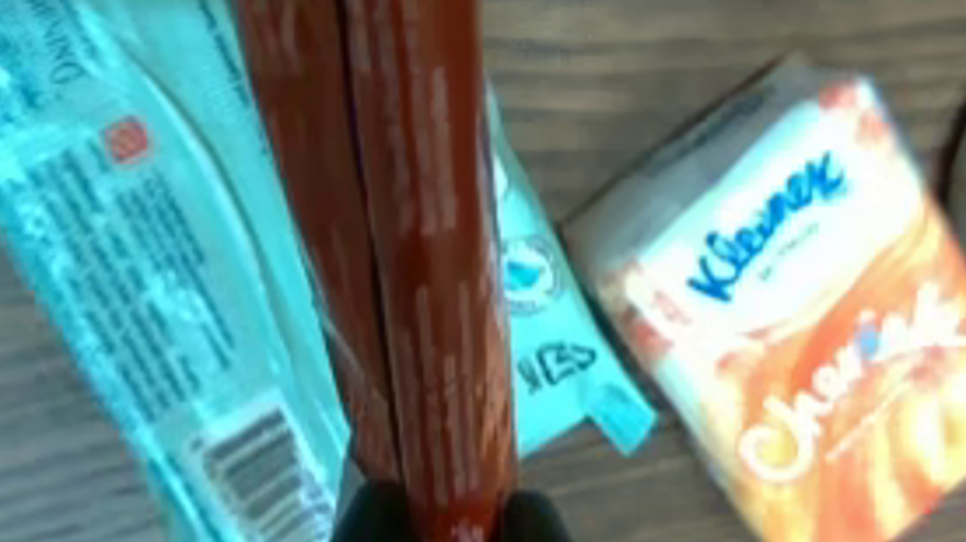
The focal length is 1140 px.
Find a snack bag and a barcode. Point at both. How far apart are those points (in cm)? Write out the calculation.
Snack bag: at (768, 246), depth: about 17.1 cm
Barcode: at (278, 501), depth: about 16.2 cm
Gap across the image: about 8.1 cm
Depth gap = 17.1 - 16.2 = 0.9 cm
Distance = sqrt(gap across the image^2 + depth gap^2) = sqrt(8.1^2 + 0.9^2) = 8.1 cm
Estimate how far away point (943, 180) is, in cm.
20.6
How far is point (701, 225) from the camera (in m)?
0.169
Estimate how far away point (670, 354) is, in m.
0.172
